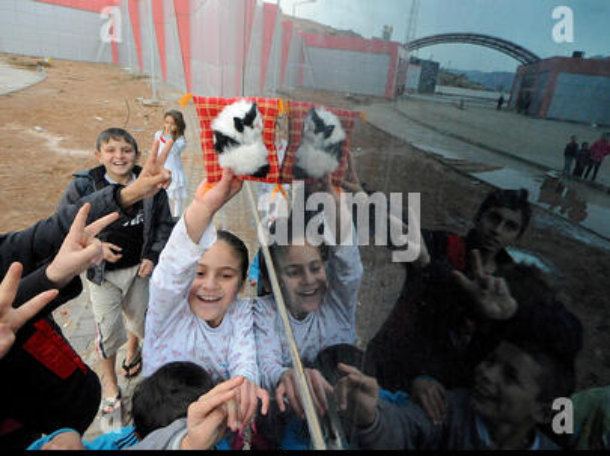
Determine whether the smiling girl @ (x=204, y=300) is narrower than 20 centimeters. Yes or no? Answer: No
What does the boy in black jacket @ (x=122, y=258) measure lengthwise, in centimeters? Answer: 130 centimeters
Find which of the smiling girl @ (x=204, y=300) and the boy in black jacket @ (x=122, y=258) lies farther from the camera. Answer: The boy in black jacket
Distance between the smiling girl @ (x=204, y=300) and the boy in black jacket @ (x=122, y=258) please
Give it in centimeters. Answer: 72 centimeters
